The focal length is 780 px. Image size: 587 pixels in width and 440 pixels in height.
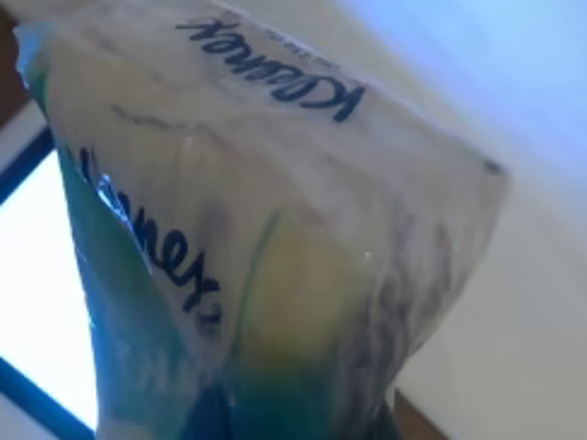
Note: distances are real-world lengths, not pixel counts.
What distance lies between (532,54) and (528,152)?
3.0cm

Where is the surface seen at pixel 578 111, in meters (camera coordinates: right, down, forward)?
(0.074, -0.028, 0.200)

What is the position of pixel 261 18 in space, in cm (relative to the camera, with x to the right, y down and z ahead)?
(-1.0, -6.2, 23.6)

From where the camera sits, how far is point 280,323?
0.240 feet

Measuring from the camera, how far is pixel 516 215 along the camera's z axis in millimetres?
230

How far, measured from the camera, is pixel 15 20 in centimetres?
30.0

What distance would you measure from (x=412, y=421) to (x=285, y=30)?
15.9cm

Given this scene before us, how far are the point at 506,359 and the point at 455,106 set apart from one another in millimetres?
97

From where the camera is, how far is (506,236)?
0.237m

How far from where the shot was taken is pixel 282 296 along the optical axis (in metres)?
0.073

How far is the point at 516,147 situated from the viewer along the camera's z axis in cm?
21.7

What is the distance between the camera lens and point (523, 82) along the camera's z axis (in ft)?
0.667

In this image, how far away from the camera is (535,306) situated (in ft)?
0.813

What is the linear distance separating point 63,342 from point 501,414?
0.168 meters

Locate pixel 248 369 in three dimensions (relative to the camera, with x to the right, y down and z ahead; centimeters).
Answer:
(-0.4, 1.4, 7.5)

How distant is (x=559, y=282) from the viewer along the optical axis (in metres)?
0.237
